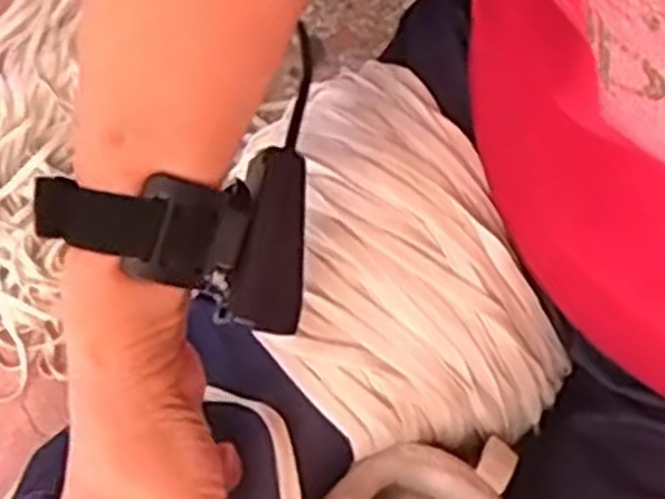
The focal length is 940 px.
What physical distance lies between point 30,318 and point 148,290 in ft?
1.88

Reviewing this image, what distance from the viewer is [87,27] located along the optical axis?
292 mm

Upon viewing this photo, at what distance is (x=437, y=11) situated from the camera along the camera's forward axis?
1.403 feet

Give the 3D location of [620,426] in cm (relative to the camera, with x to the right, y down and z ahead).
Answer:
(13.1, 8.1, 42.2)

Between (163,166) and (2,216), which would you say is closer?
(163,166)

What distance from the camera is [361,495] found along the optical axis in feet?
1.33

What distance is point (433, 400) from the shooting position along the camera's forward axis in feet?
1.33

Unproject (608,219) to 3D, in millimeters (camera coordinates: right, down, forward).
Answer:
(96, -11, 323)

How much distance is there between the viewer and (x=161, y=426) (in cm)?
31.6

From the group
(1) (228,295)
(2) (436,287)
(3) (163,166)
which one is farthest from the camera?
(2) (436,287)

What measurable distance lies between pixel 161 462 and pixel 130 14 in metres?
0.14

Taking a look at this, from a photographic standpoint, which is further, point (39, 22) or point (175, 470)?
point (39, 22)

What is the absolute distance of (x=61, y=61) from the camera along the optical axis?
90.8 centimetres

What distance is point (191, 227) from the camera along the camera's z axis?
0.32 metres

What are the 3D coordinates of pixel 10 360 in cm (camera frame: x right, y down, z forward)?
(-29.0, 10.0, 85.8)

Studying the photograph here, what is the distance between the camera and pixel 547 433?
1.506 ft

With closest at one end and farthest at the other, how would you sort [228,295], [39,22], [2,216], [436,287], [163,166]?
[163,166] → [228,295] → [436,287] → [2,216] → [39,22]

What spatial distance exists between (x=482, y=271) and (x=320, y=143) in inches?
3.43

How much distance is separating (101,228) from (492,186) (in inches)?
6.74

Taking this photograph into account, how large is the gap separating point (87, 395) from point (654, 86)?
0.20 metres

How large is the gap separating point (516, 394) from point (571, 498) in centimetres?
5.7

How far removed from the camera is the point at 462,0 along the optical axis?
0.42m
